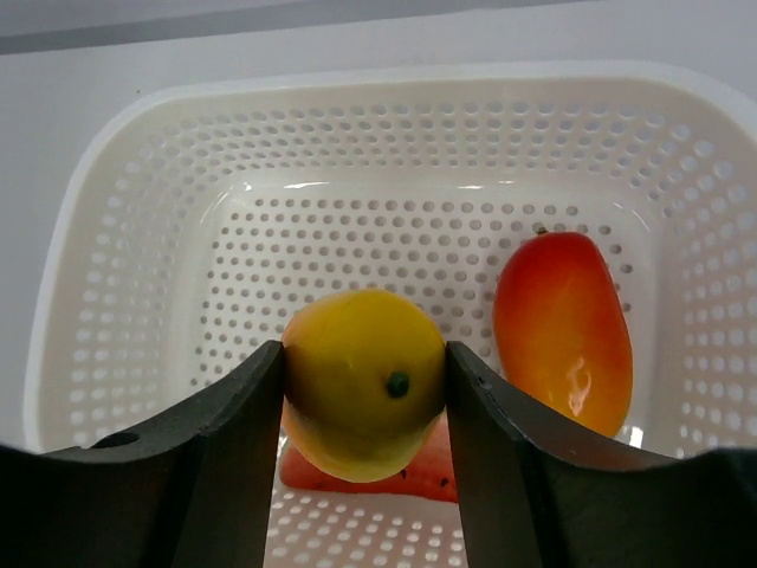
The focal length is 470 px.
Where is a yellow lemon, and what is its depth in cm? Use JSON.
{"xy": [363, 349], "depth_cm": 12.4}
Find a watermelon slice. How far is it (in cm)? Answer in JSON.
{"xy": [427, 478], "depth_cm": 24.1}
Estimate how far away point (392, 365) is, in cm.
12.4
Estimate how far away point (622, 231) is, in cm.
25.4
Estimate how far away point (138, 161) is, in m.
0.275
